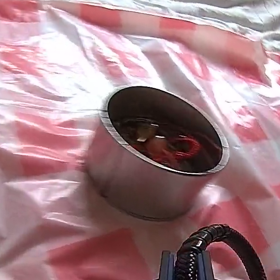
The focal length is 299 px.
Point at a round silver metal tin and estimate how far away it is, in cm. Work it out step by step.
Pixel: (154, 180)
Opposite edges: (97, 130), (209, 180)
Size in pixels = √((209 − 97)² + (180 − 130)²) = 123 px
Actual size ≈ 8.0 cm
Depth = focal length × actual size / size in pixels = 299 × 8.0 / 123 = 19.4 cm
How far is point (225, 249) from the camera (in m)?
0.22
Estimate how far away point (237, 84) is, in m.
0.40
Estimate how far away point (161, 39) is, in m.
0.37
